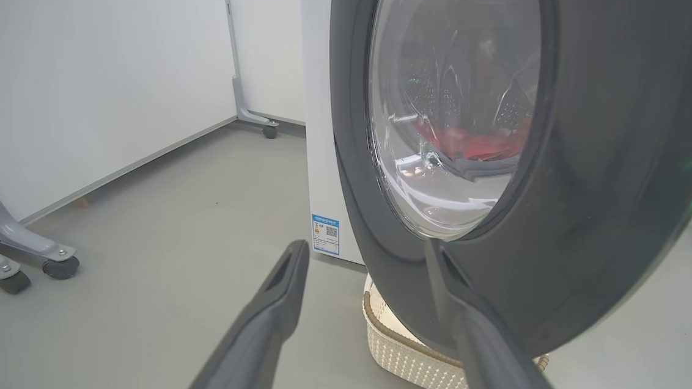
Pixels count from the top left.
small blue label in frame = yes
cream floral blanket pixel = not visible
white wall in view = yes
